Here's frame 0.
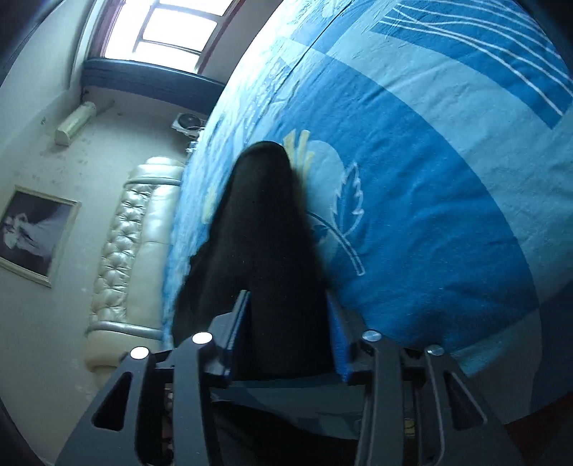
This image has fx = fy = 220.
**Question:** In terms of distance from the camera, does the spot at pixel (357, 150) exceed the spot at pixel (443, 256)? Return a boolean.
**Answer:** True

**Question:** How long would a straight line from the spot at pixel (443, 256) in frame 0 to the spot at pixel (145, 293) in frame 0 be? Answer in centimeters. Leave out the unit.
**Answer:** 144.5

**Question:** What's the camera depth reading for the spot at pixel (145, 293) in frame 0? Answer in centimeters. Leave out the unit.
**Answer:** 111.1

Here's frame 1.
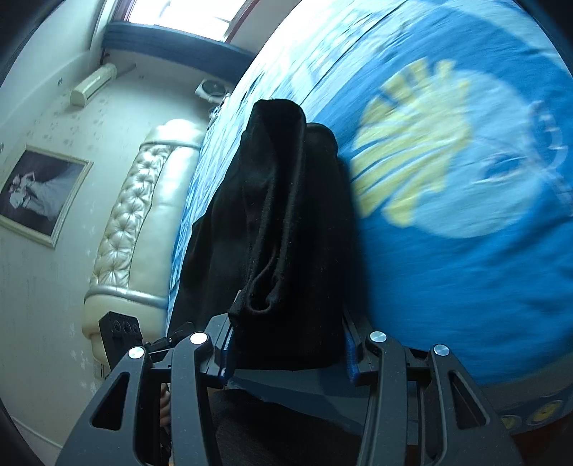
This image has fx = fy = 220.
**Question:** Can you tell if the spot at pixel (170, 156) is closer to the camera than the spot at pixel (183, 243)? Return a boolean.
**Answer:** False

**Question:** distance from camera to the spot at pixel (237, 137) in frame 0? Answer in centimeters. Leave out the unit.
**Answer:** 36.6

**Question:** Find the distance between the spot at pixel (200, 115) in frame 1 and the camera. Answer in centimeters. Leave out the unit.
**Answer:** 210.6

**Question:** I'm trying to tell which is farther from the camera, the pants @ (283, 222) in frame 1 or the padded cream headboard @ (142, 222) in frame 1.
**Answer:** padded cream headboard

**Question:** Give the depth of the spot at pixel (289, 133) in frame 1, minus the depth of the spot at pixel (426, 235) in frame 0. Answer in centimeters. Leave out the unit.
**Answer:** 4.9

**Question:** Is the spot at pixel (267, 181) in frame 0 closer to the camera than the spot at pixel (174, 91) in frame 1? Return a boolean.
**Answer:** True

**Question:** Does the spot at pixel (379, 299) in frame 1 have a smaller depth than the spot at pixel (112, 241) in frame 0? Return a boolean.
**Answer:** True

